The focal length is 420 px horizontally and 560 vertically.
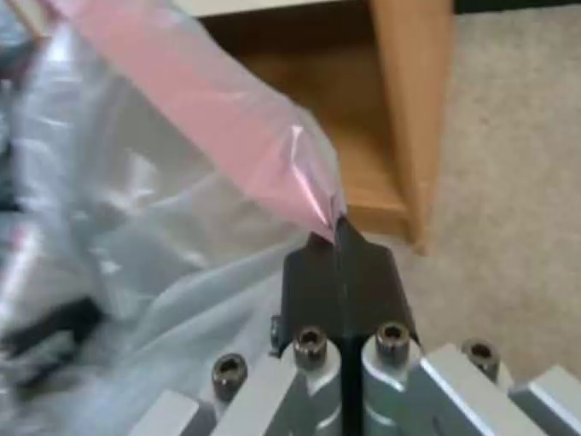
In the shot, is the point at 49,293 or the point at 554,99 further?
the point at 554,99

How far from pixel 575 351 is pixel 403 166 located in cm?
22.6

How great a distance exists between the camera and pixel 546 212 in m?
0.481

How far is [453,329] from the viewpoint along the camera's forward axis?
0.465 m

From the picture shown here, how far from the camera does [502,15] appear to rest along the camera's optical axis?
24.56 inches

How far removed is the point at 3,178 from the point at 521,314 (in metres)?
0.831

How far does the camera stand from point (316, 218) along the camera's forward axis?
0.451 ft

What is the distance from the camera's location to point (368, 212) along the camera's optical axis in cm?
49.2

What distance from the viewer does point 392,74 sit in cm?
34.2

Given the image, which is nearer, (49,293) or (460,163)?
(49,293)

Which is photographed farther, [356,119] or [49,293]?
[356,119]

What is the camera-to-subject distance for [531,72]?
571 millimetres

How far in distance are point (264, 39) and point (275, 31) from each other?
0.068 feet

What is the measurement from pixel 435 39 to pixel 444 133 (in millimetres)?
114

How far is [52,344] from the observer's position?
22.3 cm

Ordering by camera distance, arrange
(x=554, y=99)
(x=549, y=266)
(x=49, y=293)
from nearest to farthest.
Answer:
1. (x=49, y=293)
2. (x=549, y=266)
3. (x=554, y=99)

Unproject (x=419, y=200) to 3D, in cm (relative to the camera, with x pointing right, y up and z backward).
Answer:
(14.2, 1.4, -45.4)

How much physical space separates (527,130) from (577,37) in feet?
0.494

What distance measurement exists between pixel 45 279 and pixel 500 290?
440 millimetres

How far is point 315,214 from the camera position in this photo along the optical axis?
0.451 ft

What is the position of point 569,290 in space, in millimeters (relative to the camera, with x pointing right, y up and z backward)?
(302, -59, -440)

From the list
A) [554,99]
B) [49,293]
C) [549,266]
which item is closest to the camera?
[49,293]

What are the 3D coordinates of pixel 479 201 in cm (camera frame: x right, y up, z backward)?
(23.6, 1.6, -51.3)
